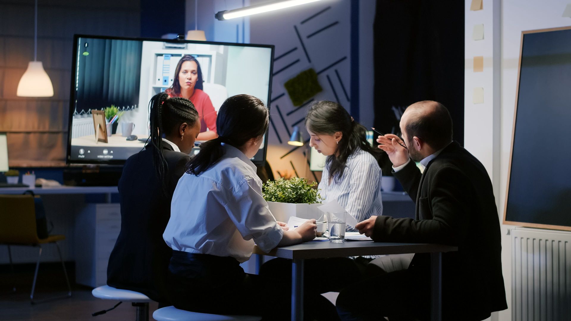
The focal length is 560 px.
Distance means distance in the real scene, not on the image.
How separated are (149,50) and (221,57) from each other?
551 millimetres

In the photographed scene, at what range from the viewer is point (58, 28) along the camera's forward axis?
600cm

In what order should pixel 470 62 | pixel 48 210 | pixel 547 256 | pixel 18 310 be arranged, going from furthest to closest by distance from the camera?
pixel 48 210 → pixel 18 310 → pixel 470 62 → pixel 547 256

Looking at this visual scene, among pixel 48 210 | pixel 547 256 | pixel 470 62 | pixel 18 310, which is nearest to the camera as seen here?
pixel 547 256

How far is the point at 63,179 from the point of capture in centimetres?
595

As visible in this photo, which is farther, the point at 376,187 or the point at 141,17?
the point at 141,17

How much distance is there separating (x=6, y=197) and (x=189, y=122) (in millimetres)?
2632

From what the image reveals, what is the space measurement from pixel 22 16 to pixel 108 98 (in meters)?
2.41

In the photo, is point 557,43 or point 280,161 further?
point 280,161

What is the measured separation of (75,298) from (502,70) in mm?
3657

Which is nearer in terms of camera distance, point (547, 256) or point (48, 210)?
point (547, 256)

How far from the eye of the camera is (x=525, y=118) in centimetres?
292

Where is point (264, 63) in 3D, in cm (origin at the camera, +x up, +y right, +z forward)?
(77, -17, 443)

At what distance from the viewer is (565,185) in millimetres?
2756

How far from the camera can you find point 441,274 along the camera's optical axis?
6.39 feet

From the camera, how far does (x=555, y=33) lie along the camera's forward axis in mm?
2854

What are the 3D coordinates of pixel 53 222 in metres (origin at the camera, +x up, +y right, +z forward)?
(-0.65, -2.43, 5.84)

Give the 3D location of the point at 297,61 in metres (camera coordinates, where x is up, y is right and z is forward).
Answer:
(1.07, 0.13, 6.00)

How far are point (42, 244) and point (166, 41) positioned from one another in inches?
110

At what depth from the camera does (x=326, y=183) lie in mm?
2914

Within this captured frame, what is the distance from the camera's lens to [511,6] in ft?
10.1

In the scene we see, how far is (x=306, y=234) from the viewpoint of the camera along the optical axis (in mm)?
1888

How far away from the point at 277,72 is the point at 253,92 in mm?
1562
